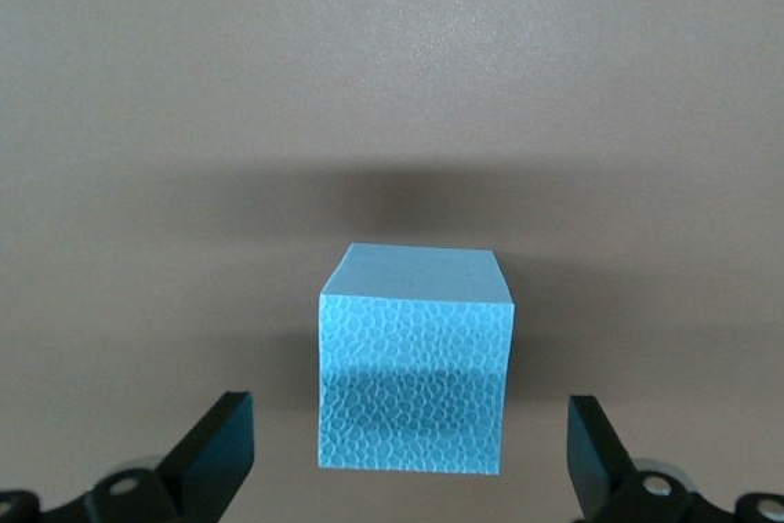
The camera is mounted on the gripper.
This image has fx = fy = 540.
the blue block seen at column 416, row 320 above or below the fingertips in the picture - above
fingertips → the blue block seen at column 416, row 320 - 0.027 m
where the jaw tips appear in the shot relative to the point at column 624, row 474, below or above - above
